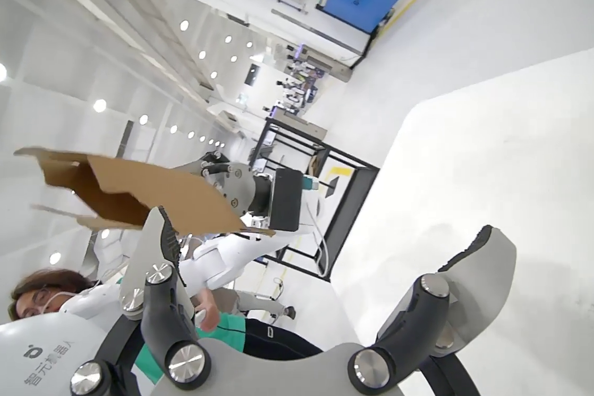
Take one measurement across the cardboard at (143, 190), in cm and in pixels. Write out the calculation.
Real size ~ 6.2 cm
Edge pixels: (138, 228), (148, 163)
Size in pixels = sqrt((148 - 138)**2 + (228 - 163)**2) = 66 px
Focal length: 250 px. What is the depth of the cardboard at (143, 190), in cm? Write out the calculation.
Depth = focal length * real size / size in pixels = 250 * 6.2 / 66 = 23.5 cm
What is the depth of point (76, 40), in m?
3.37
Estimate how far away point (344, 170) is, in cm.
310.2
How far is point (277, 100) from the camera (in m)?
5.86
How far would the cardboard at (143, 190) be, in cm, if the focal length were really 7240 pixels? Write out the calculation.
Depth = focal length * real size / size in pixels = 7240 * 6.2 / 66 = 680.1 cm
